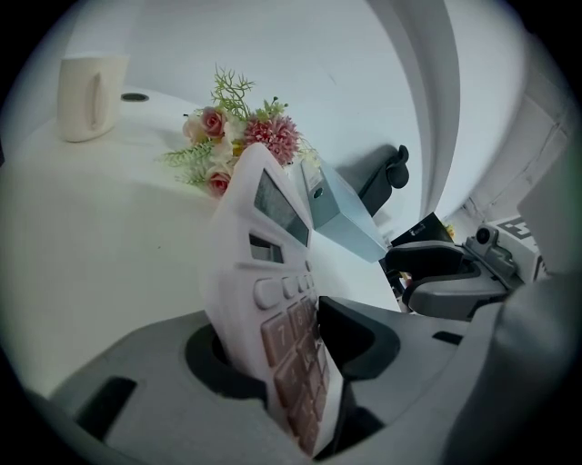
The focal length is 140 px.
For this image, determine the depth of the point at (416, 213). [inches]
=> 71.2
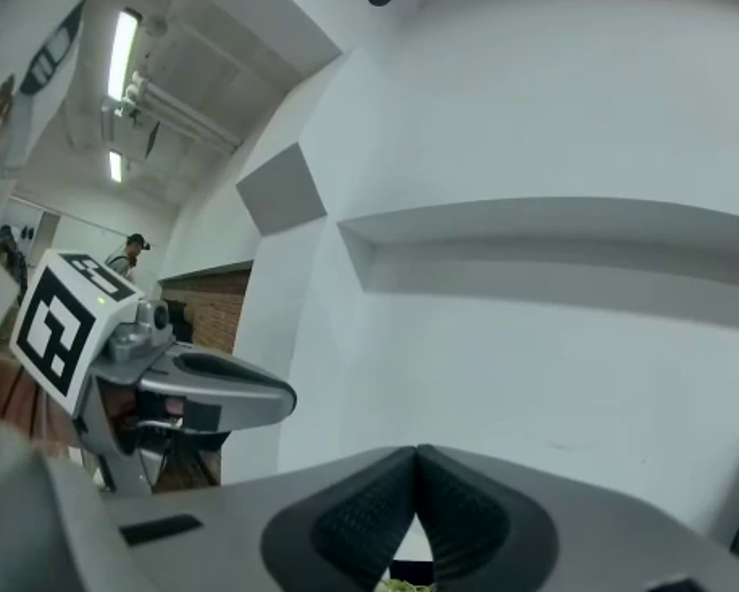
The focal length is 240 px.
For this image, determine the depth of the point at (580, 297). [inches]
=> 15.3
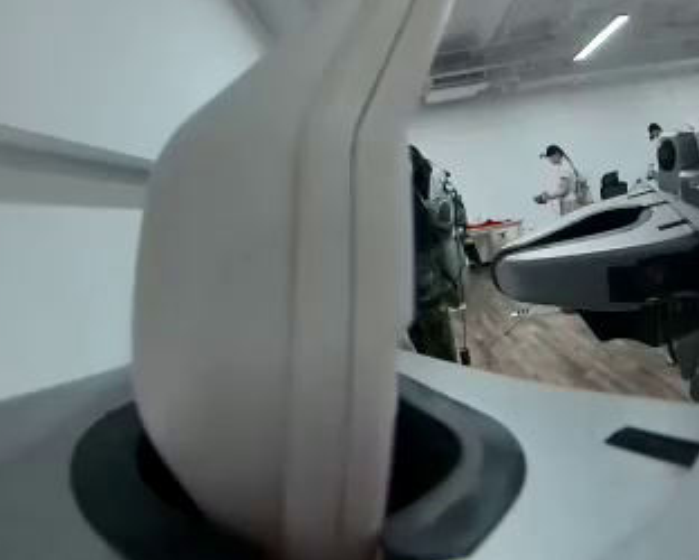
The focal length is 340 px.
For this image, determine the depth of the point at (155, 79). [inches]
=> 37.6
